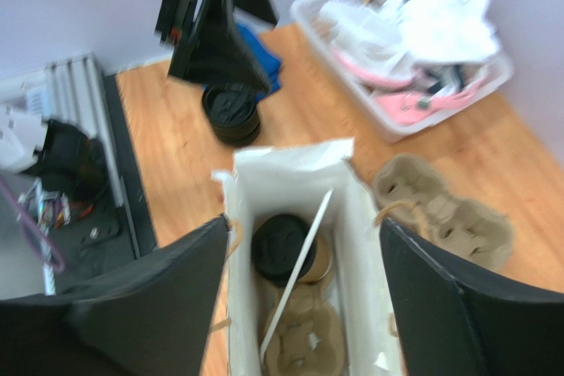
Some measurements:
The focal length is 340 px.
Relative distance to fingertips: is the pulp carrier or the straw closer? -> The straw.
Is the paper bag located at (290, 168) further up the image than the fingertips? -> Yes.
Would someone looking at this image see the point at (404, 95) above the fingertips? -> Yes.
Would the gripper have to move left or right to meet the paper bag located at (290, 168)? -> Left.
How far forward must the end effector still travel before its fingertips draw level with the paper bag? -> About 5.6 inches.
